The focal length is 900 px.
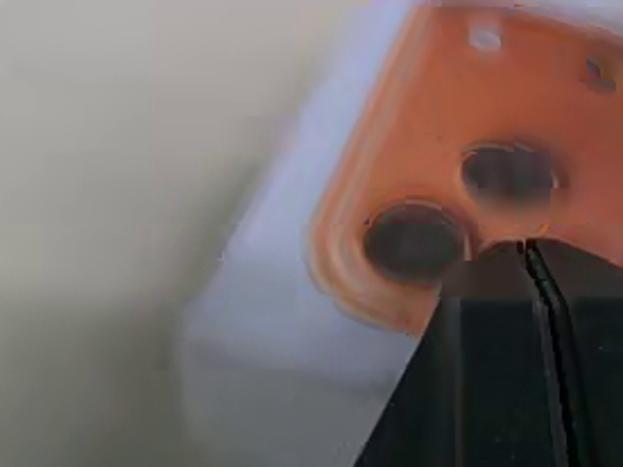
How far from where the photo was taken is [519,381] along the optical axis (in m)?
0.065

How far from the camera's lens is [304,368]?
10.5 cm

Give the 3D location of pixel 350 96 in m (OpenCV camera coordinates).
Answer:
(0.006, -0.020, 0.133)

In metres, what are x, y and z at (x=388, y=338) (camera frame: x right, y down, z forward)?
(0.009, 0.012, 0.104)

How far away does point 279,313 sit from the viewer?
107 mm

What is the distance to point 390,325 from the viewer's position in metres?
0.106

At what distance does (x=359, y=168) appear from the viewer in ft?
0.408

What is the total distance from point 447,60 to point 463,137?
0.058ft

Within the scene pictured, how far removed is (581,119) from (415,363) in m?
0.072

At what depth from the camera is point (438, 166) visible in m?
0.124

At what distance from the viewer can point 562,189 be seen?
0.122 m

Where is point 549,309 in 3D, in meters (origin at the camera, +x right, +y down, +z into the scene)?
(0.020, 0.006, 0.073)

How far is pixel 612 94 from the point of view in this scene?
0.133 metres

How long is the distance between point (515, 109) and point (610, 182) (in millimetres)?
18

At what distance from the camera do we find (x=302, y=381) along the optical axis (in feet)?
0.349
